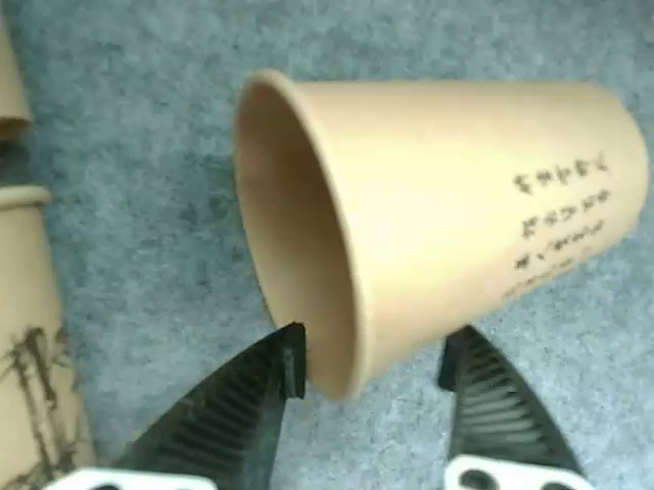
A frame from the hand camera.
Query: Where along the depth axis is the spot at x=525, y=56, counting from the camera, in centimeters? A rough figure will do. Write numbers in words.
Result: eighteen centimetres
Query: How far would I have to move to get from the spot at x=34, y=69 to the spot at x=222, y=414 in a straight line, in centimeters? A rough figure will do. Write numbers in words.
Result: eleven centimetres
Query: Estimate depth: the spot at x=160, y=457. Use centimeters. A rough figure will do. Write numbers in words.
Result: eight centimetres
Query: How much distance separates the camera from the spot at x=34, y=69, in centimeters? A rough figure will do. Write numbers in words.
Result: thirteen centimetres
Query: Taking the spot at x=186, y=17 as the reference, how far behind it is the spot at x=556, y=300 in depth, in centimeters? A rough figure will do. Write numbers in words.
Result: four centimetres
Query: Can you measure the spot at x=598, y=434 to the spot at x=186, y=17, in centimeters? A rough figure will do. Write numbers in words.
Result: twenty-two centimetres
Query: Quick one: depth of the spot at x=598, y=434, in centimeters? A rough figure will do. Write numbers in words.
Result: nineteen centimetres
